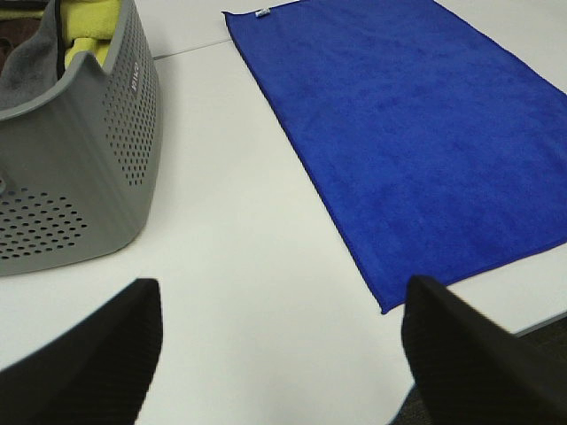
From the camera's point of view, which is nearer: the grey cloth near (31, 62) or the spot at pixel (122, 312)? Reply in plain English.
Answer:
the spot at pixel (122, 312)
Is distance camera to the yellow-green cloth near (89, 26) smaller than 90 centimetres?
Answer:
Yep.
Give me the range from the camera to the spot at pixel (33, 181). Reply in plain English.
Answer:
33.8 centimetres, roughly.
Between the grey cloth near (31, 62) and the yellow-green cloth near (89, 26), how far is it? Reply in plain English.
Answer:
They're about 7.0 centimetres apart.
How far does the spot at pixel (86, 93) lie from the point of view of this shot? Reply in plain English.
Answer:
33.4 centimetres, roughly.
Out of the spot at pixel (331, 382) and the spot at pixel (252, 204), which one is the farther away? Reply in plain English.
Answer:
The spot at pixel (252, 204) is further away.
